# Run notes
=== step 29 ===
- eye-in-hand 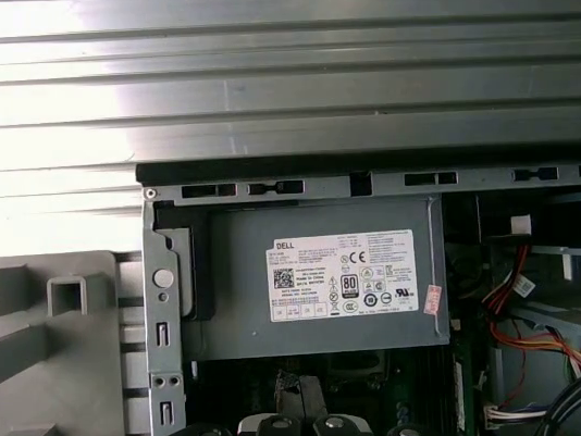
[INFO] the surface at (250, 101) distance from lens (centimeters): 38.6
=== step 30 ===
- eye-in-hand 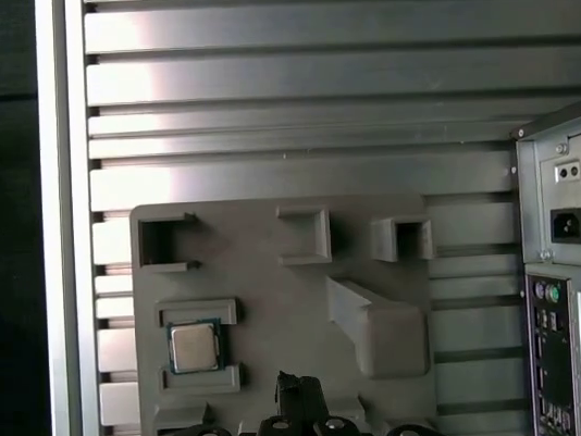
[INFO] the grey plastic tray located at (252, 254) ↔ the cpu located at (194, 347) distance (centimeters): 7.8
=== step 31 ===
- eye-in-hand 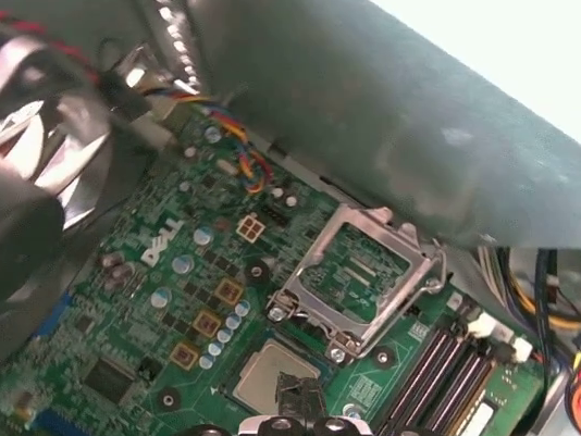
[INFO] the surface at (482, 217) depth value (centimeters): 13.7
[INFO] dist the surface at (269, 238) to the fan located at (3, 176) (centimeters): 12.6
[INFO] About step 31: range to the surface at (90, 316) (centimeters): 20.3
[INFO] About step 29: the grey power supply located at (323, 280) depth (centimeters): 22.4
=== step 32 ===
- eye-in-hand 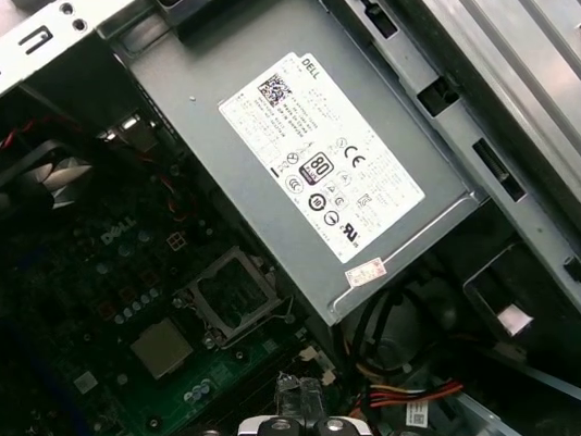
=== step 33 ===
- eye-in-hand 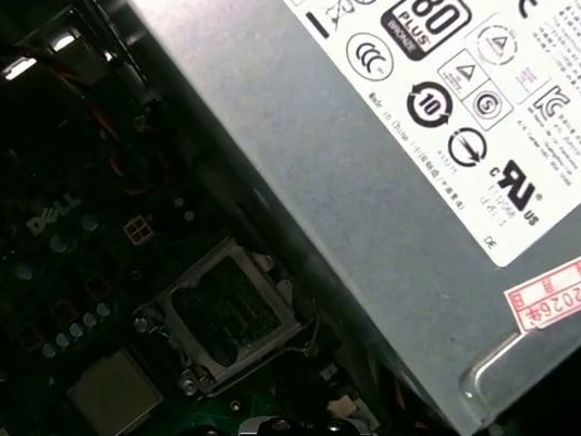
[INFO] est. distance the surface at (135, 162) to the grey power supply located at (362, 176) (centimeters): 15.9
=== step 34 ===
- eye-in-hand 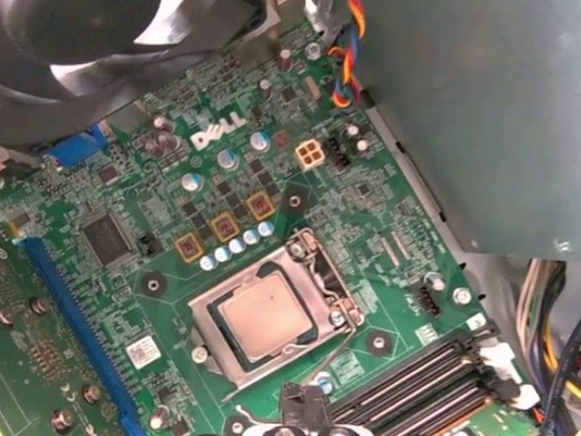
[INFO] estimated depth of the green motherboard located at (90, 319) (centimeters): 19.3
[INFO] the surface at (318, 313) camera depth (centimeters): 19.4
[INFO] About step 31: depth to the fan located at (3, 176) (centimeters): 10.2
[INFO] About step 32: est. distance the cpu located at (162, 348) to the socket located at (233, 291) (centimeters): 6.2
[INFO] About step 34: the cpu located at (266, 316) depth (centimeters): 19.0
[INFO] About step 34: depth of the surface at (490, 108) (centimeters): 13.1
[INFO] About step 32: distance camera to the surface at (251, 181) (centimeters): 16.6
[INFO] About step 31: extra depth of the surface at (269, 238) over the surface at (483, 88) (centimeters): 13.3
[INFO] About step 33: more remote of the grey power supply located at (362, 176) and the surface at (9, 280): surface at (9, 280)
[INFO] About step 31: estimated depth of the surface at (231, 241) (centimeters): 21.0
